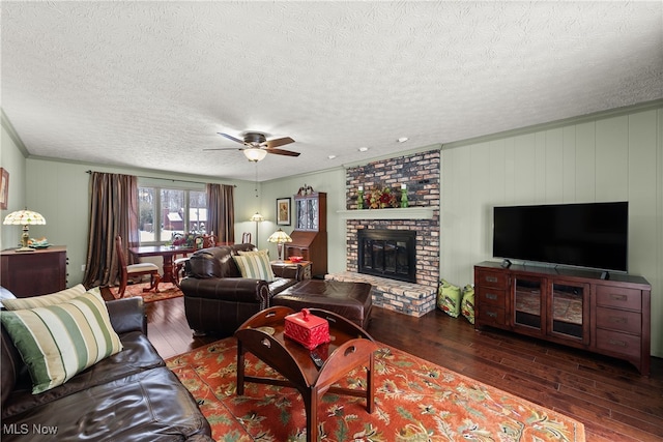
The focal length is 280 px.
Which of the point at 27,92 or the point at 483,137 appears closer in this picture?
the point at 27,92

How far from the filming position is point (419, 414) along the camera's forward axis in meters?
1.78

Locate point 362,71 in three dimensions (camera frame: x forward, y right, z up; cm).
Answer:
(200, 22, 108)

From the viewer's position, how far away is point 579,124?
286cm

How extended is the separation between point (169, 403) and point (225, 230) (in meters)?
5.91

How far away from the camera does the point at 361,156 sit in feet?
15.0

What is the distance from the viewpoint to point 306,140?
144 inches

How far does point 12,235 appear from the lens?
144 inches

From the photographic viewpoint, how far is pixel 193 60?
1.84 metres

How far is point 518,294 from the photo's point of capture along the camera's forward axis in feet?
9.45

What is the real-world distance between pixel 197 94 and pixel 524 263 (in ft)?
12.4

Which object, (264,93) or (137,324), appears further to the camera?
(264,93)

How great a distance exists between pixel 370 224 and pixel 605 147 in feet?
9.81

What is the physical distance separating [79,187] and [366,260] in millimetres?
5327

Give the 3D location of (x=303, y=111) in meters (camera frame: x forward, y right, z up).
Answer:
(2.71, -0.28, 1.07)

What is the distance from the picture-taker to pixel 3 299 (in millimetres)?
1449

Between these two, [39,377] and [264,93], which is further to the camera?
[264,93]

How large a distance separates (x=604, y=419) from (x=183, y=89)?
379cm

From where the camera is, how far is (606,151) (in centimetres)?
272

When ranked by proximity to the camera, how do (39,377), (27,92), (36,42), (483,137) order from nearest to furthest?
(39,377) → (36,42) → (27,92) → (483,137)

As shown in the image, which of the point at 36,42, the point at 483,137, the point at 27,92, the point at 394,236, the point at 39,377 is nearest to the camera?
the point at 39,377

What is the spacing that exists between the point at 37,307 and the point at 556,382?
3.46 m

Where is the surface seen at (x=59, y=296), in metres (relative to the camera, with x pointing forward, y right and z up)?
(1.65, -1.62, -0.45)
